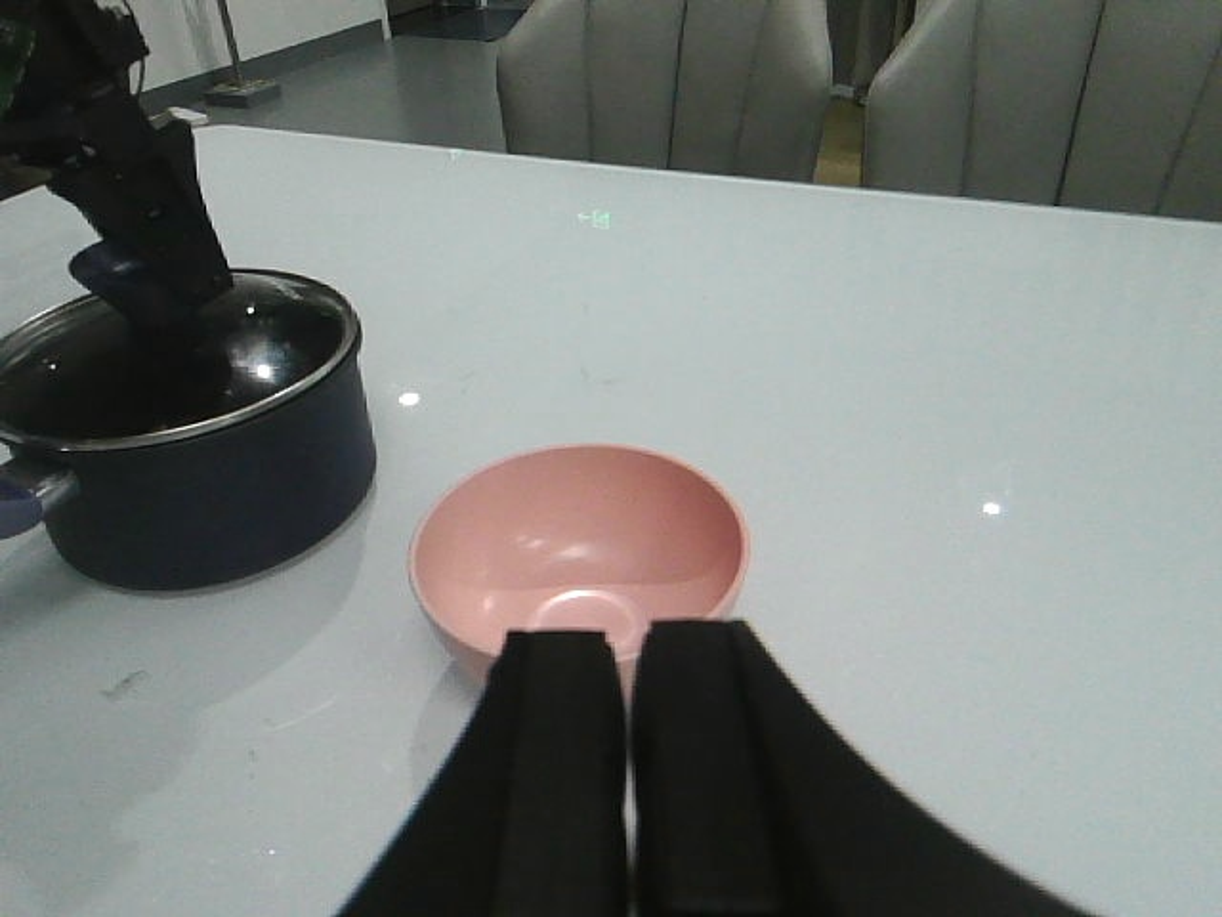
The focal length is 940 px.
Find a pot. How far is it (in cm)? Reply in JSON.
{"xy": [184, 463], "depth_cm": 39.4}
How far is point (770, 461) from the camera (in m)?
0.52
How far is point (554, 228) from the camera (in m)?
0.82
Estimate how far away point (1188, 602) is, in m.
0.42
